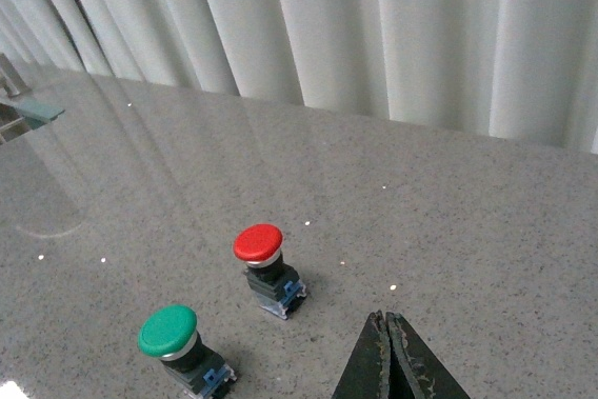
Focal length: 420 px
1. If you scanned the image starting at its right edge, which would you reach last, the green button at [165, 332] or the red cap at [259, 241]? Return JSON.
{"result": "the green button"}
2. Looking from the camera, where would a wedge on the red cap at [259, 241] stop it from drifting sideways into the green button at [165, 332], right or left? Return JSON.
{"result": "left"}
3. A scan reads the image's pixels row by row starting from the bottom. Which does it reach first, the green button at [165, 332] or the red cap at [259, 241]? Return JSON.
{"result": "the green button"}
